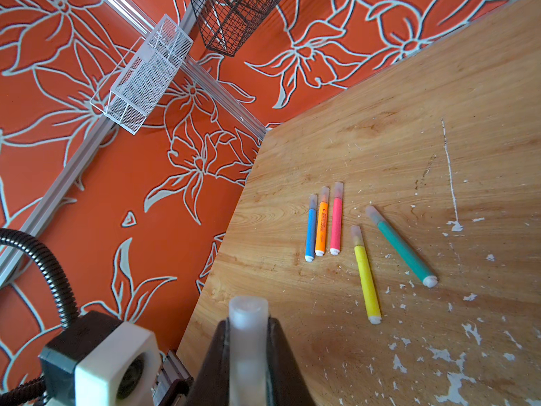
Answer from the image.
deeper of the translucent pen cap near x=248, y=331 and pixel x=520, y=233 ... Pixel x=520, y=233
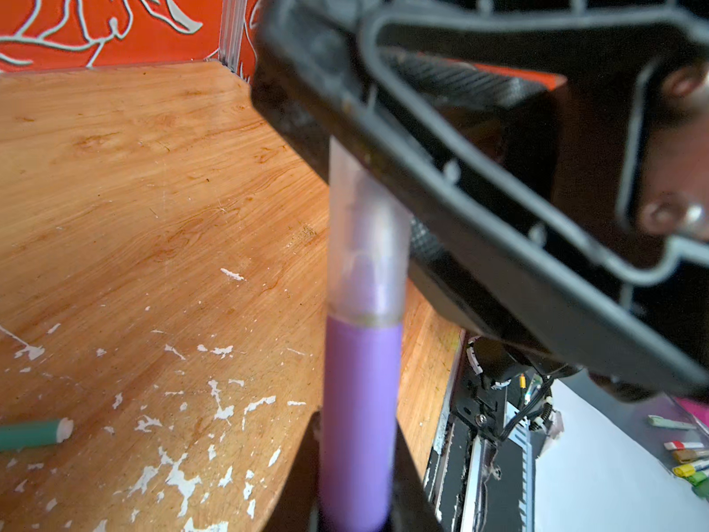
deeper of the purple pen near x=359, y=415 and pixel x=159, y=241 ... Pixel x=159, y=241
